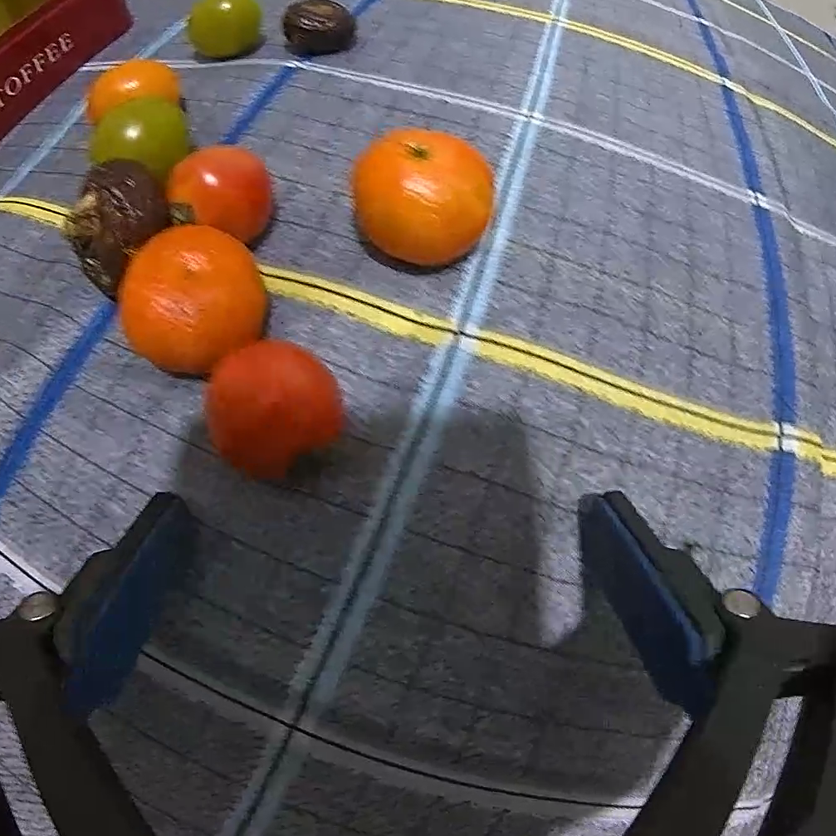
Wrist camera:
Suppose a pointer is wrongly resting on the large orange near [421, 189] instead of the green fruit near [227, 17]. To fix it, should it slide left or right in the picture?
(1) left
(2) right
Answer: 1
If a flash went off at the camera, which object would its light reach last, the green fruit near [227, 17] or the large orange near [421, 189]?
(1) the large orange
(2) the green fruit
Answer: 2
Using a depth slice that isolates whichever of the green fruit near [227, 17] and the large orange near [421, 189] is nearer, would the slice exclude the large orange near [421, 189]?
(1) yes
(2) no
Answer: 2
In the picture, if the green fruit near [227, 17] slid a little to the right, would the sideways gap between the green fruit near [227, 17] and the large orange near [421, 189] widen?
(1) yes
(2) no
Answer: 2
